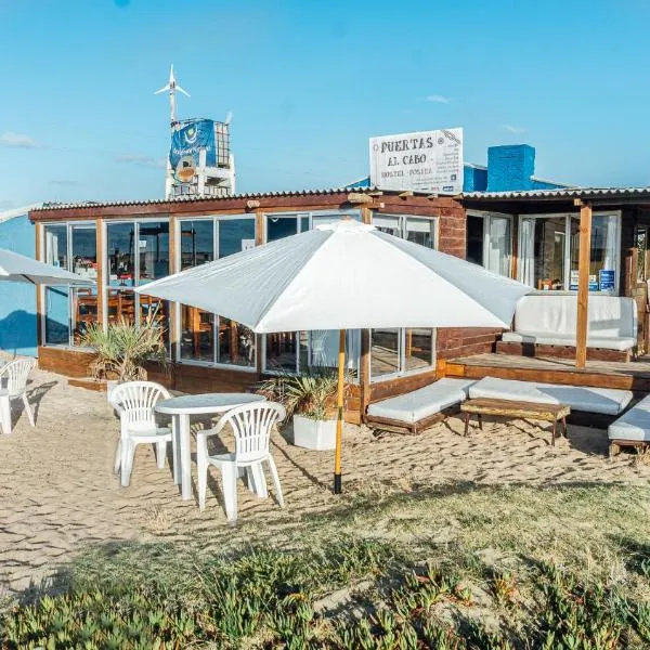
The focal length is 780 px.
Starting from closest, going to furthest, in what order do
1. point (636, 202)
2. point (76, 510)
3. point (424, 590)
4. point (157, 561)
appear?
point (424, 590) → point (157, 561) → point (76, 510) → point (636, 202)

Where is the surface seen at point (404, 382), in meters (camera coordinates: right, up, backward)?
(1.05, -0.77, -10.31)

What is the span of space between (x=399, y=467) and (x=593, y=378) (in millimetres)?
3724

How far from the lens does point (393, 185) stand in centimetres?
1314

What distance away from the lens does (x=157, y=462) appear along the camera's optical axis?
7758mm

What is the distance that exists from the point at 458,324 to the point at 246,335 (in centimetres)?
619

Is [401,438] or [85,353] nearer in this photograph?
[401,438]

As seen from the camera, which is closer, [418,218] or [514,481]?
[514,481]

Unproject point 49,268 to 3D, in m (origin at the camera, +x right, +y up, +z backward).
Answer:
(-3.70, 0.76, -10.47)

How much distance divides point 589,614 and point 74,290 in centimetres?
1134

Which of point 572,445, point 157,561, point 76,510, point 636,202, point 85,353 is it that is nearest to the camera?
point 157,561

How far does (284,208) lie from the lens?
412 inches

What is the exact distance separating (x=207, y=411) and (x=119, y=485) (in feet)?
4.12

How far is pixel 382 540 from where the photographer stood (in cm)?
513

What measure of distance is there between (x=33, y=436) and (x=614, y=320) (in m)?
8.35

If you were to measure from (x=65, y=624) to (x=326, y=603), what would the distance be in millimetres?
1318

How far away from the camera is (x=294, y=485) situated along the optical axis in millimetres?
7070

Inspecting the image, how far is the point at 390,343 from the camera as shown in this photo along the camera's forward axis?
1030 centimetres

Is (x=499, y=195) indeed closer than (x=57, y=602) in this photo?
No

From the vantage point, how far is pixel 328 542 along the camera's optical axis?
5.14 m

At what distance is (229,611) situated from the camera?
395 cm

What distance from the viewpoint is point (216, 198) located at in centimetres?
1124

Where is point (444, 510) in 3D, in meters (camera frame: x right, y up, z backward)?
(0.88, -1.36, -5.71)
